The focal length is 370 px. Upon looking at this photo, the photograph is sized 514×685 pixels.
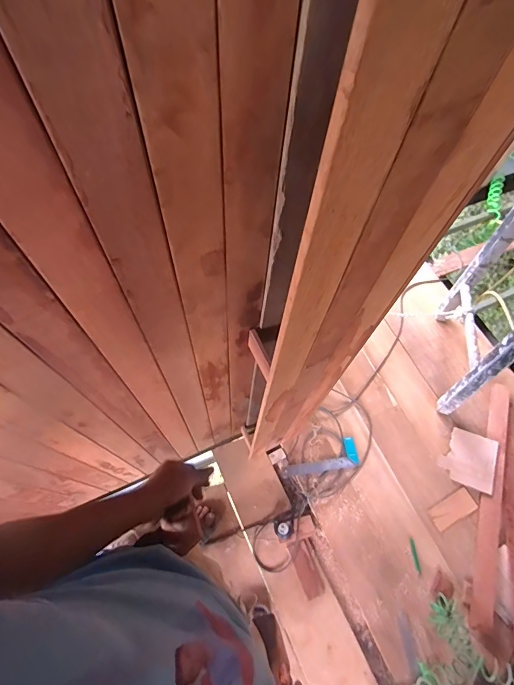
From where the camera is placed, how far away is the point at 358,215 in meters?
0.328

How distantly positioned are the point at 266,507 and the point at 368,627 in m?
0.488

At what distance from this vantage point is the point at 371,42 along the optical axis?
0.622 feet

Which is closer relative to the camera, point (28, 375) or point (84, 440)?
point (28, 375)

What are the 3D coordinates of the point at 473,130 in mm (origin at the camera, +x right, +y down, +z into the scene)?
(174, -170, 297)

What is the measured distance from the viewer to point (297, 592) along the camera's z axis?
1223 millimetres

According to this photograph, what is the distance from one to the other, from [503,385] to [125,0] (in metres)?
1.804

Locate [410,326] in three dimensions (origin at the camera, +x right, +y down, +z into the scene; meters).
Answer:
(0.700, -0.075, 1.685)

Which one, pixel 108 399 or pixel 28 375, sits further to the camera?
pixel 108 399

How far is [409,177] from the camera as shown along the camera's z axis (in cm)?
31.4

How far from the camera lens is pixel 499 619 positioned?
3.973 ft

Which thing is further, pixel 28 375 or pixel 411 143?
pixel 28 375

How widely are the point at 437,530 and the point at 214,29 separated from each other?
157.4 centimetres

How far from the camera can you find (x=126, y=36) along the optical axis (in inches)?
9.42

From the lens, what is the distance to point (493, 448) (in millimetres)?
1448

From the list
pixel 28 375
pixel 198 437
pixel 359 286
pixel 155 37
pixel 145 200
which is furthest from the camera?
pixel 198 437

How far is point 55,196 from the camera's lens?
1.021 ft

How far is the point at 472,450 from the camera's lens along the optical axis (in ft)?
4.807

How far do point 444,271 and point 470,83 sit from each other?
1.828m

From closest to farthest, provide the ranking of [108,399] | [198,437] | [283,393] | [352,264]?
[352,264]
[108,399]
[283,393]
[198,437]

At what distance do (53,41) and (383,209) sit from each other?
0.273 metres

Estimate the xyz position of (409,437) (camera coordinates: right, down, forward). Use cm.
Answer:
(61.9, 38.5, 150.0)

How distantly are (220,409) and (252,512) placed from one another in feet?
1.680
